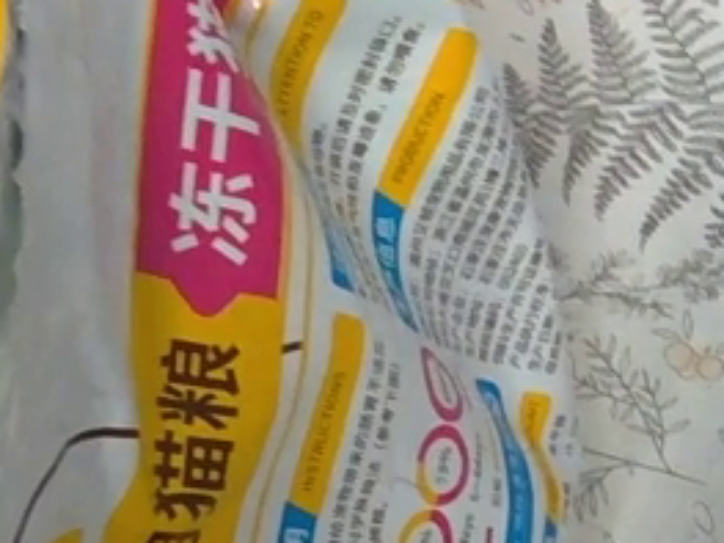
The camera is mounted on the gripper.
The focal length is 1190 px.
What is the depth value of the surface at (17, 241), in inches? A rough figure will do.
About 7 inches.
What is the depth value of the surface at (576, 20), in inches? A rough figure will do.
About 18 inches.
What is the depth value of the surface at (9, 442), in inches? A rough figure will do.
About 7 inches.
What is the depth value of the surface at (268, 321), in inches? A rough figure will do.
About 9 inches.
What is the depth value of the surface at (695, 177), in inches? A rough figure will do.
About 17 inches.
